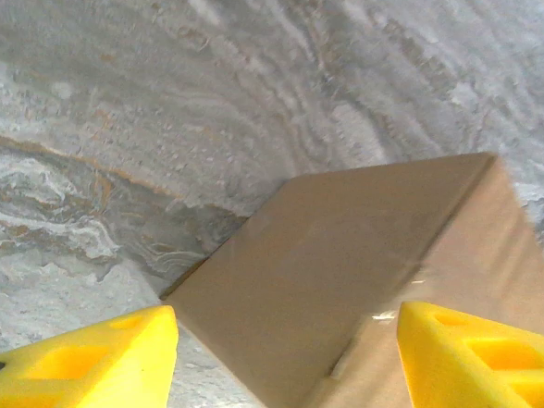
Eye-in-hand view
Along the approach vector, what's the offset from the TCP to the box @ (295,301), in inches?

About 1.6 inches.

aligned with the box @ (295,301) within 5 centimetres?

Yes.

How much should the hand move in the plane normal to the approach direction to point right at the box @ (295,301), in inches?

Right: 0.2 inches, down: 1.2 inches.

